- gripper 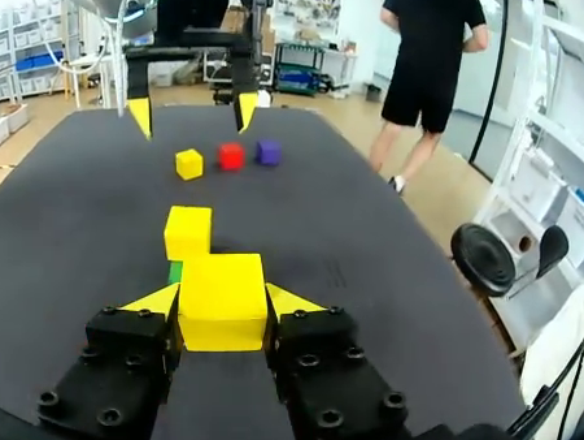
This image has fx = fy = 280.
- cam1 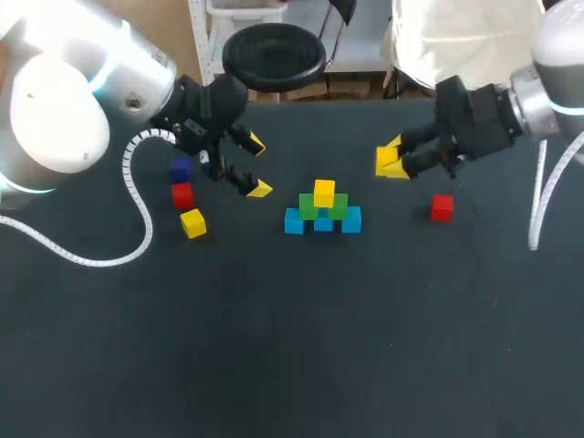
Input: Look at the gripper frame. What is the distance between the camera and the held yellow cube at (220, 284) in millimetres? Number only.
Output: 90
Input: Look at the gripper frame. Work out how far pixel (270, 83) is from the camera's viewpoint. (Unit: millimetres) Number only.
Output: 3630
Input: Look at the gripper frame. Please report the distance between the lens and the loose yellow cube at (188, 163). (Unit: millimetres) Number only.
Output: 362
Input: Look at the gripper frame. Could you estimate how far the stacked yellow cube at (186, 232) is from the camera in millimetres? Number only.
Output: 176
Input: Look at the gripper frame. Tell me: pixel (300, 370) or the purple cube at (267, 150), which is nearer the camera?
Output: pixel (300, 370)
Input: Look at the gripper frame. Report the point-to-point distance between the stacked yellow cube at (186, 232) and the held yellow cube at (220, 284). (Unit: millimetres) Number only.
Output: 99
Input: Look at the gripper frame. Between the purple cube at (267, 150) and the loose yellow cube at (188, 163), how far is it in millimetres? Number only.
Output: 132
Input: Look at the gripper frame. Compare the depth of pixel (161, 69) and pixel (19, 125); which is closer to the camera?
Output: pixel (19, 125)
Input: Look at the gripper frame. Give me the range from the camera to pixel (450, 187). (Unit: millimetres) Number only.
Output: 2343
